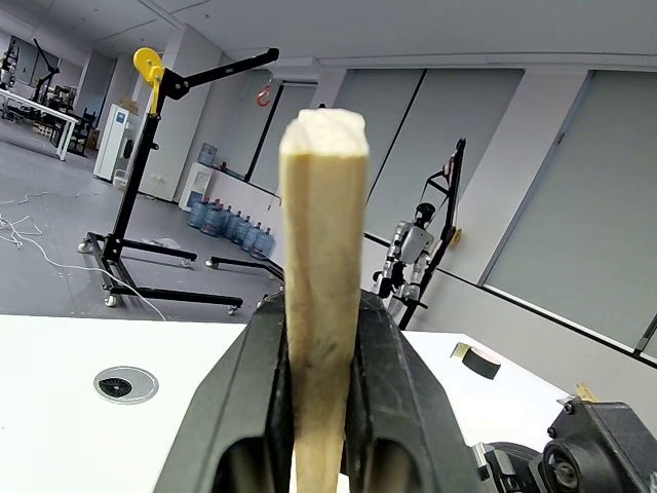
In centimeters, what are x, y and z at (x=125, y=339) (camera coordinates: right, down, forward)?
(-25.4, 8.8, 39.2)

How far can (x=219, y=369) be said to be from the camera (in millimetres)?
62

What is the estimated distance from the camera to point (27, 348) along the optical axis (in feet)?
1.02

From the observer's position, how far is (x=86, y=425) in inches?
10.40

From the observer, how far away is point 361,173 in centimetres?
5.5

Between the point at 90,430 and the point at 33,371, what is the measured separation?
3.57 inches

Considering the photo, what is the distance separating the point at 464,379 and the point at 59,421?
79.2cm

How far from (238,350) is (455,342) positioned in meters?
1.19

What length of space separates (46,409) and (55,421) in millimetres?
17

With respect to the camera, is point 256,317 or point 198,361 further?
point 198,361

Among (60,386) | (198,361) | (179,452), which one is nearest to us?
(179,452)

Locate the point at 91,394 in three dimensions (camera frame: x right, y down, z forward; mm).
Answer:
(-224, 119, 296)

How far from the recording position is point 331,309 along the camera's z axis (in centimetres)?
6.1

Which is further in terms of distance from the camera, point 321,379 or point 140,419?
point 140,419

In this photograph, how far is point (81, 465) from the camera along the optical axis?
231 millimetres

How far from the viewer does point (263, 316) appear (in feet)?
0.24

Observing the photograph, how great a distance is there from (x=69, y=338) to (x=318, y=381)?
1.345 feet

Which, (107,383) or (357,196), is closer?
(357,196)

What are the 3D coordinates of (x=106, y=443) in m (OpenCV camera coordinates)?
(-0.184, 0.144, 0.258)

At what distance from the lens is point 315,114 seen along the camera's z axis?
0.06 meters

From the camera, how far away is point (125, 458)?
0.25 m

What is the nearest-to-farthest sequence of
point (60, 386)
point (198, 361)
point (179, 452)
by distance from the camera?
point (179, 452)
point (60, 386)
point (198, 361)

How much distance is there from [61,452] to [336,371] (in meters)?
0.29
